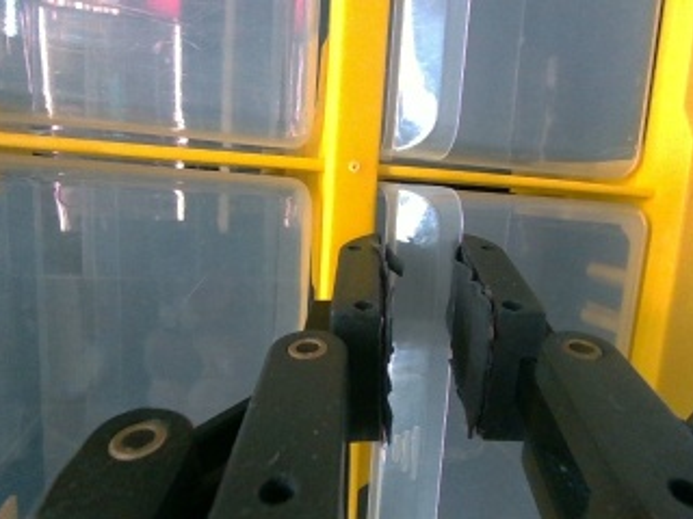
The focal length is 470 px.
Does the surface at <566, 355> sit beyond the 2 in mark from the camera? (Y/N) Y
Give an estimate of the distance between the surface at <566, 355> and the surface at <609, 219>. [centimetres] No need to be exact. They're about 6 cm apart.
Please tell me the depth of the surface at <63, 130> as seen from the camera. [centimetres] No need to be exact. 8 cm from the camera.
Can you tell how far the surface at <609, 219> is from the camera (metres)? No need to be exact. About 0.12 m.
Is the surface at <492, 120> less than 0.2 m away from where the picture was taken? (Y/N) Y
